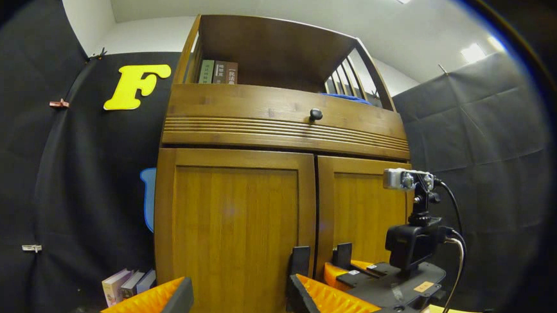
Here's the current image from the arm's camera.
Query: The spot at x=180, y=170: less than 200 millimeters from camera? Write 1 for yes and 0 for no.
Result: 0
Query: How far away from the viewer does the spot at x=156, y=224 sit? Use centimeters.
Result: approx. 26.6 centimeters
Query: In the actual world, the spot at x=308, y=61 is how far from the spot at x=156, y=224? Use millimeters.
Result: approx. 880 millimeters
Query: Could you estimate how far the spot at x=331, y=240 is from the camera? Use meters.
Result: approx. 0.345 meters
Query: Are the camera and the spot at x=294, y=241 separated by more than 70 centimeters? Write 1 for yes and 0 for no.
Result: 0
